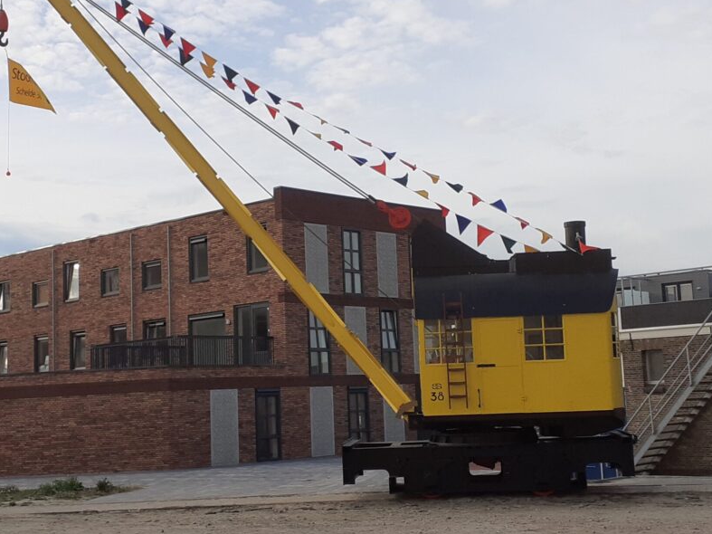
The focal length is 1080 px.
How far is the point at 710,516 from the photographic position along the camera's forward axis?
50.9ft

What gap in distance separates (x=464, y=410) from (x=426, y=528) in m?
3.78

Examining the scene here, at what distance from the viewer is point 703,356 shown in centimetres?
2586

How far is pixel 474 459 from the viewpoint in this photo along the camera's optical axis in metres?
19.4

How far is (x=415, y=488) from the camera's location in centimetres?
1966

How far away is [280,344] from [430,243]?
1633cm

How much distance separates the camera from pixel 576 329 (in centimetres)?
1885

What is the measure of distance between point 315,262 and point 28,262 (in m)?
15.2

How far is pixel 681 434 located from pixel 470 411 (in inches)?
362

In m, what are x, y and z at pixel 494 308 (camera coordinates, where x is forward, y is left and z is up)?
(19.13, -2.45, -0.73)

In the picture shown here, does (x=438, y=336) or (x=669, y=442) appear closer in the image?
(x=438, y=336)

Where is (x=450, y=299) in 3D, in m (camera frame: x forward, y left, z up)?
(19.36, -1.70, -0.57)

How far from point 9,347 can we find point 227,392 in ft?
58.5

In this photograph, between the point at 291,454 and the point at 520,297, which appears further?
the point at 291,454

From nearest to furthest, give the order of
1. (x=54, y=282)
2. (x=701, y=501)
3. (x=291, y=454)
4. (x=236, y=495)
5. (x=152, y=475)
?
(x=701, y=501)
(x=236, y=495)
(x=152, y=475)
(x=291, y=454)
(x=54, y=282)

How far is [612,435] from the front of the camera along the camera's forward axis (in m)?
19.2

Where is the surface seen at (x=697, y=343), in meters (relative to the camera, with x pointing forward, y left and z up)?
(26.44, -8.33, -1.87)

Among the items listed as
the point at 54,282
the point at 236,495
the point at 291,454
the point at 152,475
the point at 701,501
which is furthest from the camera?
the point at 54,282

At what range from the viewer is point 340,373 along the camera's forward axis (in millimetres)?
37175

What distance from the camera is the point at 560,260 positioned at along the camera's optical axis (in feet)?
63.6

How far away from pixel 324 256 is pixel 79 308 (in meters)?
11.6

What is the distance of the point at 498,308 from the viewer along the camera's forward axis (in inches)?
752

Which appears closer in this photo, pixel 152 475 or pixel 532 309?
pixel 532 309
